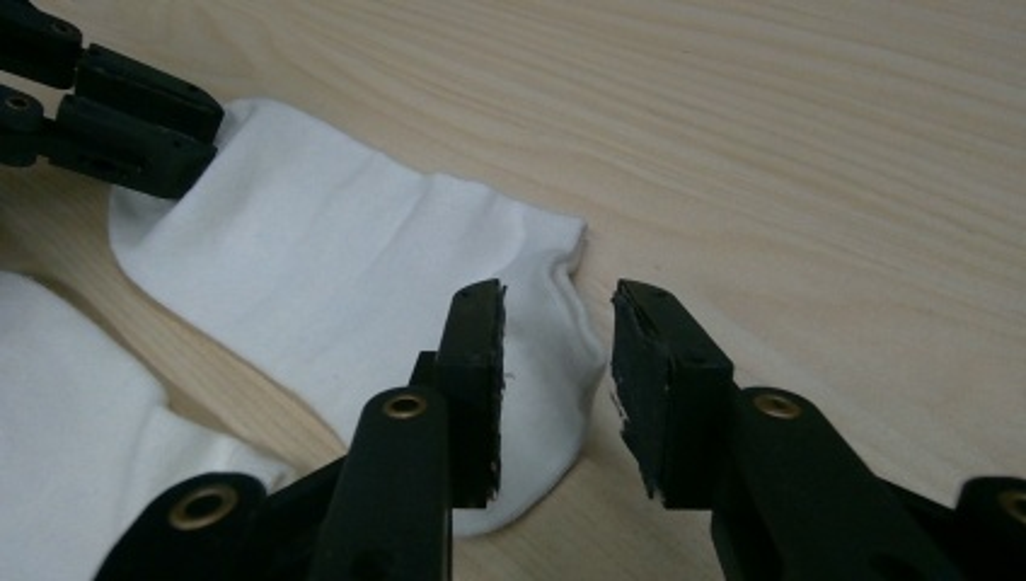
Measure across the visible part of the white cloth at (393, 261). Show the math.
Real span ≈ 8.0 cm
Endpoints: (295, 389), (457, 180)
Apparent span = √((457 - 295)² + (389 - 180)²) = 264 px
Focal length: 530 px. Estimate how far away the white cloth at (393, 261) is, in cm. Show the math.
Distance = focal length · real span / apparent span = 530 · 8.0 / 264 = 16.1 cm
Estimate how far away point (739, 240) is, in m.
0.156
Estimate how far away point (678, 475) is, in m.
0.072
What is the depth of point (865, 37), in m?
0.194
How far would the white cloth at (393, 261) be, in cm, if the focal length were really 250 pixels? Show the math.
Distance = focal length · real span / apparent span = 250 · 8.0 / 264 = 7.6 cm
